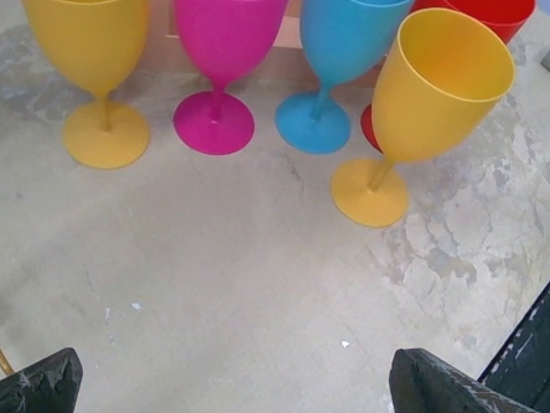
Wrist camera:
Operator: Which arrow key, left or right, moves a cursor on this image from the blue goblet at 352,13 toward the yellow goblet at 446,75?
Robot: Right
Operator: After mirroring the image top-to-bottom, which would appear higher, the blue goblet at 352,13 or the yellow goblet at 446,75?
Robot: The yellow goblet
Operator: Moving the center of a region of interest from the yellow goblet at 446,75 over to the blue goblet at 352,13, is the horizontal move to the right or left?
Robot: Left
